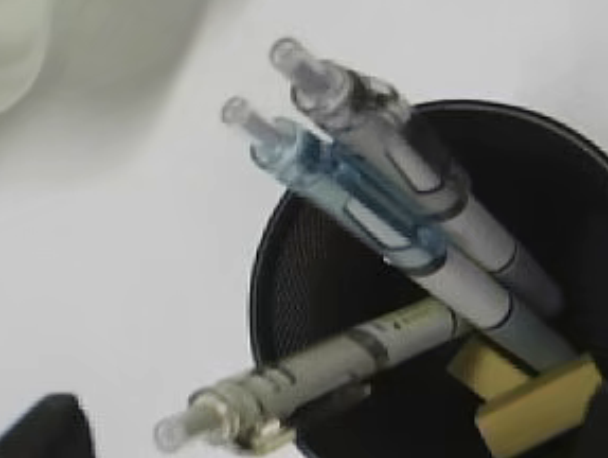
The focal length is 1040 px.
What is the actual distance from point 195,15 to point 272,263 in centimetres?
14.0

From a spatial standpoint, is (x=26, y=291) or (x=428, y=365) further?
(x=26, y=291)

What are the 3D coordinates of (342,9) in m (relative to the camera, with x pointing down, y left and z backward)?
(-0.067, -0.012, -0.317)

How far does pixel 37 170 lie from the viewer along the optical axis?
343 mm

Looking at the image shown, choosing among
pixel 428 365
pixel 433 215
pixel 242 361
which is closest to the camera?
pixel 433 215

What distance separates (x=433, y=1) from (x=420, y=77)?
23 mm

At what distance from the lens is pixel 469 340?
0.267m

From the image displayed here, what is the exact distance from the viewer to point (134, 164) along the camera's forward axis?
13.09 inches

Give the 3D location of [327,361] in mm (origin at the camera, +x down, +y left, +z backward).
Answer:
(25, -4, -198)

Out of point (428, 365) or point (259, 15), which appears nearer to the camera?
point (428, 365)

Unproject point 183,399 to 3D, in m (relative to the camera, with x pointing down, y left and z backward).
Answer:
(0.053, 0.037, -0.321)

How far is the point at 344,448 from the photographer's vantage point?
0.693ft

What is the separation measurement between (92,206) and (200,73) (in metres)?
0.055

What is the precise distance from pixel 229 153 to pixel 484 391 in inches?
4.35

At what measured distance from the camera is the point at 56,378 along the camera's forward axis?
13.25 inches

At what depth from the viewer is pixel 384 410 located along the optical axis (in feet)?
0.817

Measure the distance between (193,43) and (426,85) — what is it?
76 mm

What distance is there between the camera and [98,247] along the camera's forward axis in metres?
0.335

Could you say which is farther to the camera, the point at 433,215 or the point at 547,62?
the point at 547,62

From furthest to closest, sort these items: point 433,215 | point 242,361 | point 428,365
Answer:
point 242,361
point 428,365
point 433,215

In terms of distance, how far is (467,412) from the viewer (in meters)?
0.271

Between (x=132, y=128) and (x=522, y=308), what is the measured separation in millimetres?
148

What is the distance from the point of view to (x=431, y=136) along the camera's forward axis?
193 millimetres
